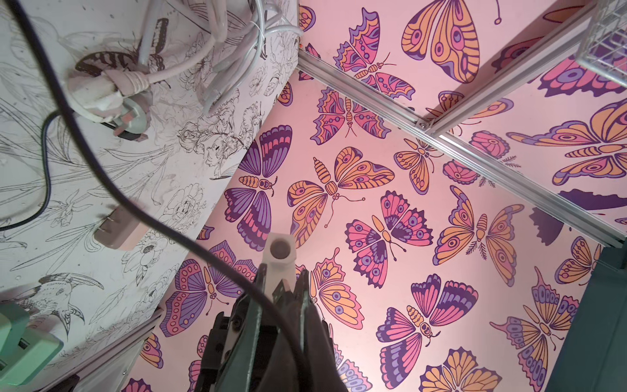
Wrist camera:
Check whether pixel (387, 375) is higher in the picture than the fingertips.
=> No.
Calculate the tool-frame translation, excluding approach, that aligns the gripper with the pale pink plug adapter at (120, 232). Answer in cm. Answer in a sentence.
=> Shift 22cm to the left and 7cm down.
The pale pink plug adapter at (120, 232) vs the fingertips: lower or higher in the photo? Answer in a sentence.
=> In the photo, the pale pink plug adapter at (120, 232) appears higher than the fingertips.
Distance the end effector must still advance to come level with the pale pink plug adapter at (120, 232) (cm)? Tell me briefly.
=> About 15cm.
